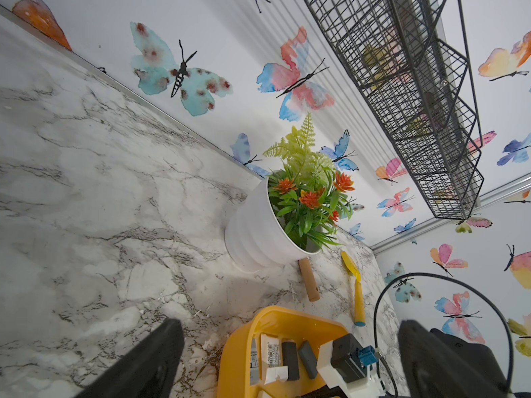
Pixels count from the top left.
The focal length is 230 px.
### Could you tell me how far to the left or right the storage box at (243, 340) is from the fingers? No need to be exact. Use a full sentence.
With respect to the gripper tips, the lateral displacement of the storage box at (243, 340) is 5 centimetres left.

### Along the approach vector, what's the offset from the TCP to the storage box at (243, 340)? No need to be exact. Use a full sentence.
The fingertips would draw level with the storage box at (243, 340) after a forward move of 8 centimetres.

